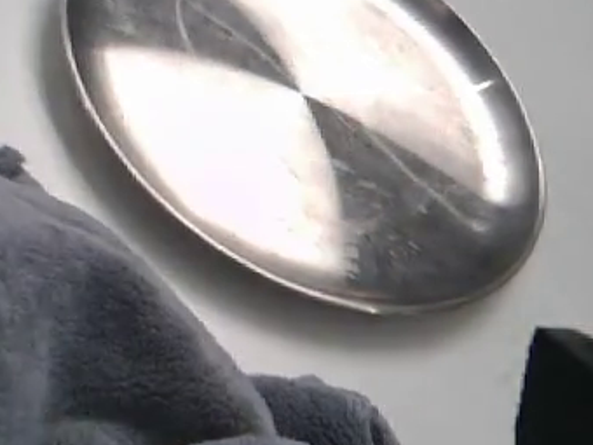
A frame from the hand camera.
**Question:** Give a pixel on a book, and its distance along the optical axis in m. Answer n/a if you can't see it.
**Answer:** n/a

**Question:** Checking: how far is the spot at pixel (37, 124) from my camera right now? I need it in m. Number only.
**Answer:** 0.352

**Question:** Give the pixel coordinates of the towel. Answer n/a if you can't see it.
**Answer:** (30, 412)

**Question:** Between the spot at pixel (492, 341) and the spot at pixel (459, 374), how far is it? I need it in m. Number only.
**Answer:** 0.030

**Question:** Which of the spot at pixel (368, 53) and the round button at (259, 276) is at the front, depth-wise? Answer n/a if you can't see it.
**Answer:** n/a

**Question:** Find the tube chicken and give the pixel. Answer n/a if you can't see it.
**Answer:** n/a

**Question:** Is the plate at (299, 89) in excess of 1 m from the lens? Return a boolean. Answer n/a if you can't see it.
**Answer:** False

